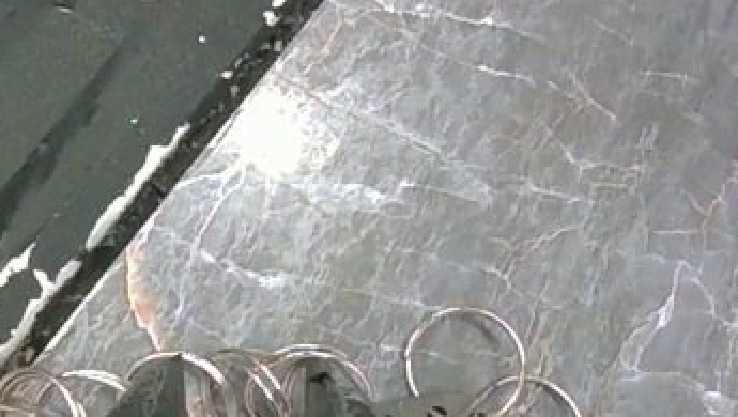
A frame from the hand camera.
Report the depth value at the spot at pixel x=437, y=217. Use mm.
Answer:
188 millimetres
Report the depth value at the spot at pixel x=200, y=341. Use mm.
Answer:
173 millimetres
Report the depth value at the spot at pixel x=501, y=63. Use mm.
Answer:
194 millimetres
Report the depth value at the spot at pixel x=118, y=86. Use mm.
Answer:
170 millimetres
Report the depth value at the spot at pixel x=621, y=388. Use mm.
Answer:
198 millimetres
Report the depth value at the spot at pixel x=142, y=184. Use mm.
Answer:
171 millimetres
